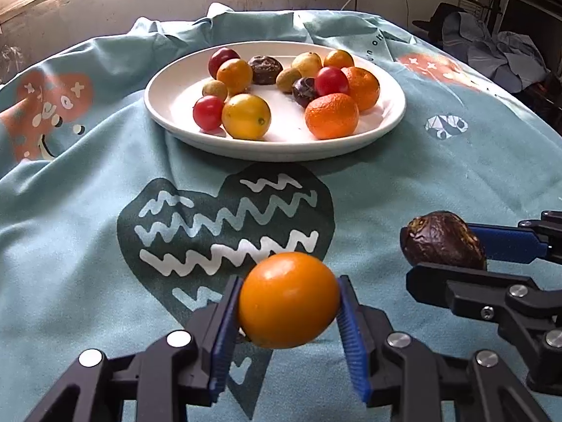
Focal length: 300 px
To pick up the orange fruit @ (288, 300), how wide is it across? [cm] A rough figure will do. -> 4 cm
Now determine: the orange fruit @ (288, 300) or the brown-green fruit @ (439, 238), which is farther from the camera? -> the brown-green fruit
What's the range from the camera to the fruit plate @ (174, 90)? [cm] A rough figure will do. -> 29 cm
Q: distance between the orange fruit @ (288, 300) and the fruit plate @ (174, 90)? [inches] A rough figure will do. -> 11 in
